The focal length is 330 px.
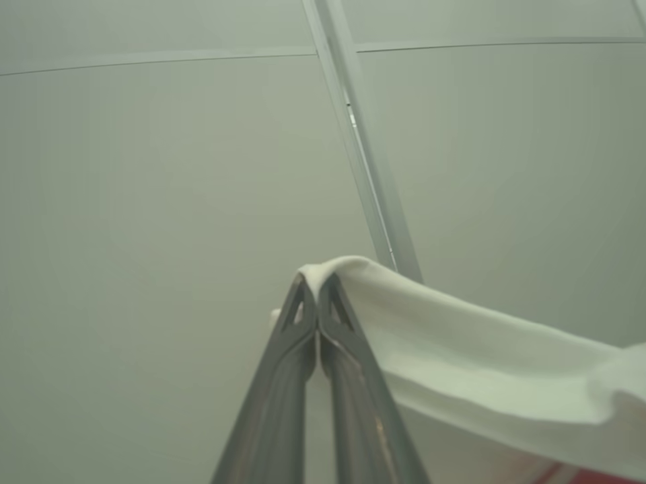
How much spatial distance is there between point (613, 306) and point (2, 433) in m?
0.91

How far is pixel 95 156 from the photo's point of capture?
1.281 ft

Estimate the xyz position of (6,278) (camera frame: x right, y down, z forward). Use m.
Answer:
(-0.354, 0.041, 0.352)

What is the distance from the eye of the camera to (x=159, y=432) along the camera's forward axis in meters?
0.35

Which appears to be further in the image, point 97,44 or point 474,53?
point 474,53

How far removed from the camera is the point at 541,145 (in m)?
0.58

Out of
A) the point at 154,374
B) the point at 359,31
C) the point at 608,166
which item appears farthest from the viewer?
the point at 608,166

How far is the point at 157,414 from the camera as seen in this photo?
13.83 inches

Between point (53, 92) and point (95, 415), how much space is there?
15.13 inches

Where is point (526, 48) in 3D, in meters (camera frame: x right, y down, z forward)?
(0.366, -0.350, 0.595)

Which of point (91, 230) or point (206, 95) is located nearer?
point (91, 230)

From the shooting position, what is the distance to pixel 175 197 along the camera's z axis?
405 millimetres

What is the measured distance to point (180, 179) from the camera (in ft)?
1.34

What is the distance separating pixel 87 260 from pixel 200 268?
4.89 inches

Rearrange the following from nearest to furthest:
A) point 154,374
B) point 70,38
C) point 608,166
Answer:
point 154,374
point 70,38
point 608,166

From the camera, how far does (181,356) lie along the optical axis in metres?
0.37

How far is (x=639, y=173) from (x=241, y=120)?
753 mm

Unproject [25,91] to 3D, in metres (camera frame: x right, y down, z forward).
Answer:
(-0.361, -0.184, 0.389)

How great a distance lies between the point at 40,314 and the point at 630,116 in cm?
103.4

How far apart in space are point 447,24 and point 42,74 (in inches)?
24.01

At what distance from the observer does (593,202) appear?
594 millimetres

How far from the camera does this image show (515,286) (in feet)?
1.65
